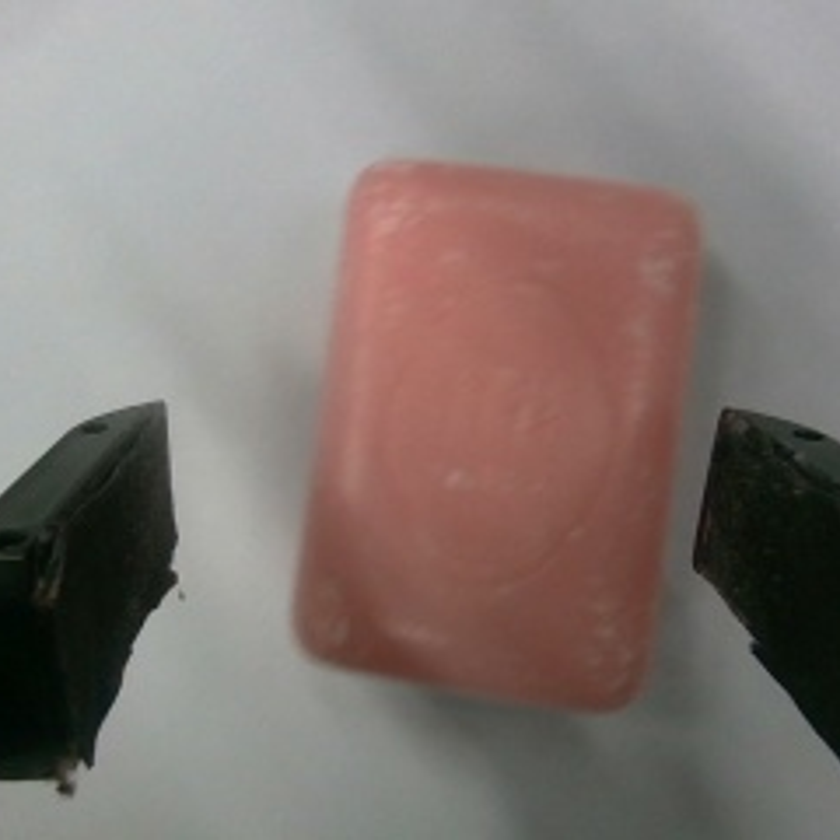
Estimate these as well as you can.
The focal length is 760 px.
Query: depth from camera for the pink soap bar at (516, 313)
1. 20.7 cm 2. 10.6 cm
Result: 2
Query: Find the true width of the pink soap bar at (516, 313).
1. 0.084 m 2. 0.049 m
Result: 2
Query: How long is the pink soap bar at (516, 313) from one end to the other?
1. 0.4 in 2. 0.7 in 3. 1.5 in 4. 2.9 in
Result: 4
